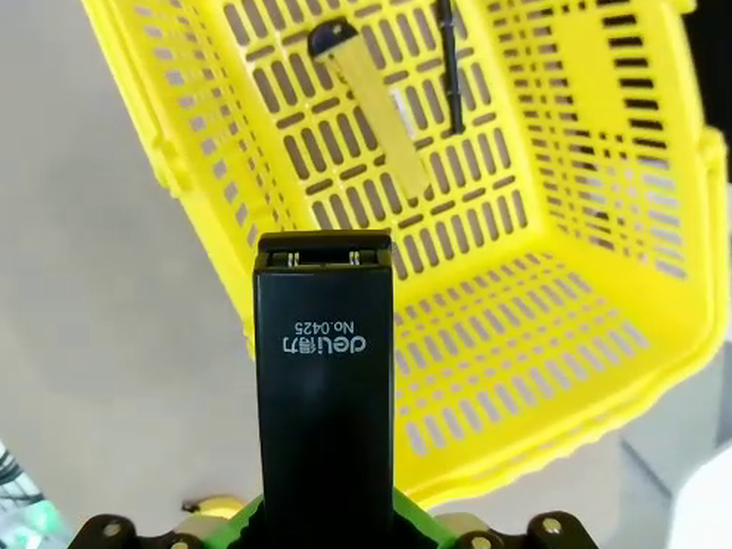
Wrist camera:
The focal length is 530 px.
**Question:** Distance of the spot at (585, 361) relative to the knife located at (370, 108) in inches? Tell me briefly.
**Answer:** Close to 8.9 inches.

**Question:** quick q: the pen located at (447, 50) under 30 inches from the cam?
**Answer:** Yes

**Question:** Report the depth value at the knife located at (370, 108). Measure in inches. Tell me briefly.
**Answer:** About 14.7 inches from the camera.

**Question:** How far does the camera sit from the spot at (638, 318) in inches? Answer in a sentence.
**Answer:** I'd estimate 12.7 inches.

